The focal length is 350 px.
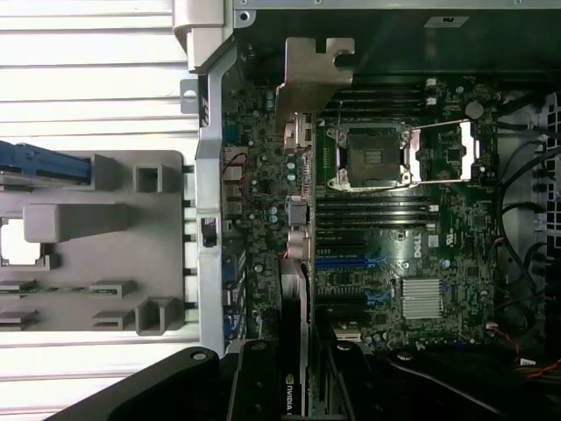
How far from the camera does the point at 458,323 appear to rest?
391 mm

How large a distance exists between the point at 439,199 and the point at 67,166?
1.262 ft

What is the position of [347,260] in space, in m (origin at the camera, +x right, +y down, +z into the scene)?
(0.075, 0.052, 0.384)

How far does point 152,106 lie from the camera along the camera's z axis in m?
0.397

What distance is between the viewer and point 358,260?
1.261 ft

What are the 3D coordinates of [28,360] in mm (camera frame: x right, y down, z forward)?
(-298, 173, 404)

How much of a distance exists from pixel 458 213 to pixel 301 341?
0.320 metres

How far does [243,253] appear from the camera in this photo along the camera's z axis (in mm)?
349

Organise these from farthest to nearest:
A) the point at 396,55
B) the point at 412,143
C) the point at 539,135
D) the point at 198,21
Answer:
the point at 539,135 > the point at 412,143 > the point at 396,55 > the point at 198,21

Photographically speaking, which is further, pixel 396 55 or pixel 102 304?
pixel 102 304

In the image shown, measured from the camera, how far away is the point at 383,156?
0.380 metres

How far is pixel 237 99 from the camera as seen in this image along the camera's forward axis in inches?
14.02

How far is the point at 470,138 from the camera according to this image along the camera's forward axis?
33.4 cm

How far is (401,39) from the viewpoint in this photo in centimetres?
29.9

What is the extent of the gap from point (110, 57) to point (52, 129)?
0.352 feet

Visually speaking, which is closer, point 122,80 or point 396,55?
point 396,55

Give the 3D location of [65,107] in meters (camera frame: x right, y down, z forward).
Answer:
(-0.249, -0.124, 0.396)

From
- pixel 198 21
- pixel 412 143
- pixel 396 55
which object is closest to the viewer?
pixel 198 21

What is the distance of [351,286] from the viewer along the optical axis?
15.22 inches

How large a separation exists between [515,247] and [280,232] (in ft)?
0.918

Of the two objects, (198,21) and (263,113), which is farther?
(263,113)

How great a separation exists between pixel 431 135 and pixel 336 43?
0.300 metres

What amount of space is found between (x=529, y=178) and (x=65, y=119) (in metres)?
0.550
